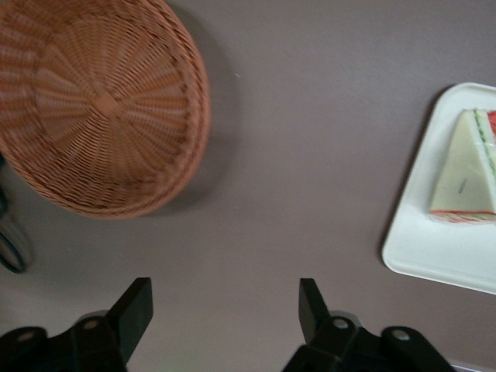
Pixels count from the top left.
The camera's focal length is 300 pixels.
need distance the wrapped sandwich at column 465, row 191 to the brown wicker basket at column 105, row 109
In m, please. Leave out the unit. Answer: 0.476
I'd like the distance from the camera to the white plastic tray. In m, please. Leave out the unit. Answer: 0.429
